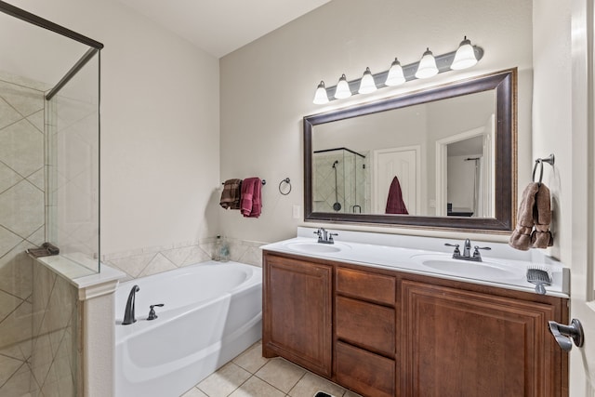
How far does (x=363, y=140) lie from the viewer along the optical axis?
2.03m

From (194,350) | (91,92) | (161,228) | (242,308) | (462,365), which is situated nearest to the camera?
(462,365)

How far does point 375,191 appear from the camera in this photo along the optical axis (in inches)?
77.1

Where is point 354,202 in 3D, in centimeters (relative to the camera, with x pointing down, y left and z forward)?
(3, -46, 205)

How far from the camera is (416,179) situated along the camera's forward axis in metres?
1.78

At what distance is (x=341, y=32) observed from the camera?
2088 mm

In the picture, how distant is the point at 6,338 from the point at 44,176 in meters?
1.03

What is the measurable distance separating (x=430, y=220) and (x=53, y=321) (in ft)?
7.54

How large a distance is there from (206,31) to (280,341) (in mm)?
2804

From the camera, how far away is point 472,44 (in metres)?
1.57

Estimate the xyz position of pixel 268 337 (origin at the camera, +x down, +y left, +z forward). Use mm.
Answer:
(1021, 214, 1861)

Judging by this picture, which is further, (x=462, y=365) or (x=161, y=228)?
(x=161, y=228)

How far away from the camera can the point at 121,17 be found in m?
2.10

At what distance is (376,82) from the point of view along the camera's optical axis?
74.5 inches

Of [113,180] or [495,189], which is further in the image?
[113,180]

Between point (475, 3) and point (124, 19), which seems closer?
point (475, 3)

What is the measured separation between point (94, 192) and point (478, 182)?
7.53 feet

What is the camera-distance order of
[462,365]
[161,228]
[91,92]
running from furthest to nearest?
1. [161,228]
2. [91,92]
3. [462,365]

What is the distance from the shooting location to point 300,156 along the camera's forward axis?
2330 millimetres

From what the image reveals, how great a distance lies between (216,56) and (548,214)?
3145mm

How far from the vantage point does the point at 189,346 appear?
1662mm

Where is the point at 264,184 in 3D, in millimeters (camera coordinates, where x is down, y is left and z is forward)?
(-141, 333, 2568)

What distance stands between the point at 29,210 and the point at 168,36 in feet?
6.14
